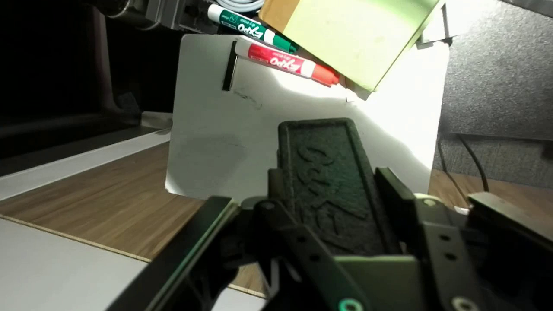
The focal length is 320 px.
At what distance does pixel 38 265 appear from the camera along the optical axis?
48.8cm

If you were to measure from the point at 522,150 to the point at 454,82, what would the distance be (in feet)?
3.132

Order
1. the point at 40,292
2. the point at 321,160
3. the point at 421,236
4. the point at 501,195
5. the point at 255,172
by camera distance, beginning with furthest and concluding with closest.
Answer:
the point at 501,195
the point at 40,292
the point at 255,172
the point at 321,160
the point at 421,236

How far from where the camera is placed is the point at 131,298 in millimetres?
78

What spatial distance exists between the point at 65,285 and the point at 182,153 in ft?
0.886

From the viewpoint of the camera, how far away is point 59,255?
1.694ft

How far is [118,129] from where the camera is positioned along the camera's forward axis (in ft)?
4.700

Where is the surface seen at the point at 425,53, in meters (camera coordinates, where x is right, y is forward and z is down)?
(0.146, 0.310, -0.100)

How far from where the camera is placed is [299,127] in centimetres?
19.1

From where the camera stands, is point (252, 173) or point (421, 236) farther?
point (252, 173)

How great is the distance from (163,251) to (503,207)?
0.399ft

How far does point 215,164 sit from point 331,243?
0.262 m

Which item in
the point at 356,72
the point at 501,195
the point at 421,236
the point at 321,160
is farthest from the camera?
the point at 501,195

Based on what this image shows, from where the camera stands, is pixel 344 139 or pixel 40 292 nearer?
pixel 344 139

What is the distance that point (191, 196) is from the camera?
38.9cm

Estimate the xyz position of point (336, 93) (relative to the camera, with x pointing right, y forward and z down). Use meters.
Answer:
(0.064, 0.338, -0.066)

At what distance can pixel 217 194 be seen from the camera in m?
0.380

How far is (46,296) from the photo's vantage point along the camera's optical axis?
17.06 inches

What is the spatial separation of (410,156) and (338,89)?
0.101 m

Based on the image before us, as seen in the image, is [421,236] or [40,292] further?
[40,292]

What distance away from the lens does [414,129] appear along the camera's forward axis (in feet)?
1.037

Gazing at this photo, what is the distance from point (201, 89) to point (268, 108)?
90 millimetres

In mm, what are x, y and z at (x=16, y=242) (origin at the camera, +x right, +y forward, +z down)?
(-440, 538, 147)
